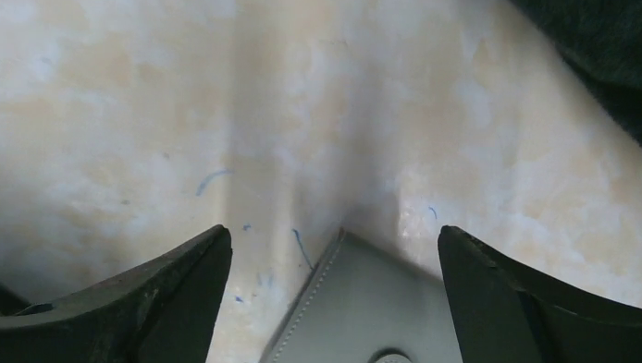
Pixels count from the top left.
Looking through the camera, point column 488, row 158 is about 19.3 centimeters away.
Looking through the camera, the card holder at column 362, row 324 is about 17.9 centimeters away.
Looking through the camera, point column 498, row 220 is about 19.6 centimeters away.
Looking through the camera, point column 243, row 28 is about 18.5 centimeters away.
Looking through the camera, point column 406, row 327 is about 18.0 centimeters away.
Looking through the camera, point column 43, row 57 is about 18.5 centimeters away.
